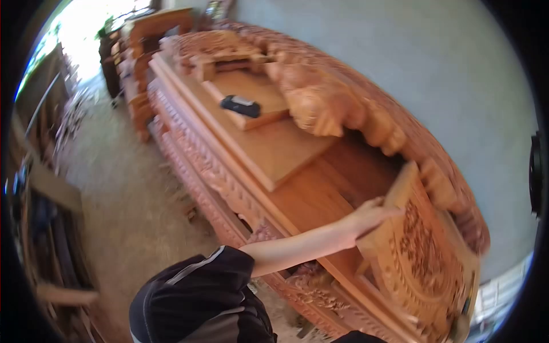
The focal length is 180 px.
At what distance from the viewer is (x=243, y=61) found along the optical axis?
55.4cm

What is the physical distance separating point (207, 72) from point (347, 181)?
1.794 ft

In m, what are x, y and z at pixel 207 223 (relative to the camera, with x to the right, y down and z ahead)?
(-0.663, 0.469, 1.571)

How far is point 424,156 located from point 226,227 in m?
0.910

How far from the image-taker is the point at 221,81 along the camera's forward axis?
535 millimetres

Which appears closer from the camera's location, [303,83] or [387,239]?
[387,239]

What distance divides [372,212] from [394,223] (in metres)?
0.075

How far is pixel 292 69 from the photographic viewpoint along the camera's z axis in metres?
0.444

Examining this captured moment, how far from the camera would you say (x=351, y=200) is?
0.468 metres

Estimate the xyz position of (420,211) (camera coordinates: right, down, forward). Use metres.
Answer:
(0.419, 0.105, 0.369)

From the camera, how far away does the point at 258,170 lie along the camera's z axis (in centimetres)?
39.9

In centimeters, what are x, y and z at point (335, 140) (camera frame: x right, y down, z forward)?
(20.1, -11.6, 55.5)

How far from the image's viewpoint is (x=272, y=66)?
0.476 metres

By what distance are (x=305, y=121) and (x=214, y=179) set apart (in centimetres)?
35.3

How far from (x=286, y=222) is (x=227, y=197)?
0.245m

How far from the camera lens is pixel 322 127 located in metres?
0.383

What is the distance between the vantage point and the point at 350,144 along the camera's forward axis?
558mm

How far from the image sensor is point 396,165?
0.571 m

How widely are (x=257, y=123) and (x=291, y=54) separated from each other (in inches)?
13.68
